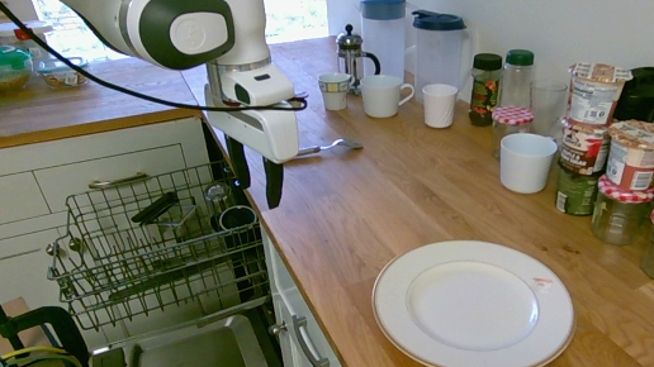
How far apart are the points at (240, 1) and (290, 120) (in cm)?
15.3
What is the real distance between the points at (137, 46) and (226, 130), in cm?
20.2
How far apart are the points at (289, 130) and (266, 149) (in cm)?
4.5
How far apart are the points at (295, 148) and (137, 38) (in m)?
0.223
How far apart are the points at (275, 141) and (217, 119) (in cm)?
16.5
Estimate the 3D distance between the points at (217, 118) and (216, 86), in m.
0.104
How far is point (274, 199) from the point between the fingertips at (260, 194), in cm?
5.2
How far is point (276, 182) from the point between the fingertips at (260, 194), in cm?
7.0
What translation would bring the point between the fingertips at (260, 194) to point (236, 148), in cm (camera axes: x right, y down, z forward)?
-3.3, -7.0, -1.8
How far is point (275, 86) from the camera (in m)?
0.633
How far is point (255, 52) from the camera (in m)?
0.633
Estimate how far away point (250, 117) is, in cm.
67.1
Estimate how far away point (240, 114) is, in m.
0.691
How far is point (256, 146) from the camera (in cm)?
68.4
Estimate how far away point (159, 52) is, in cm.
54.1
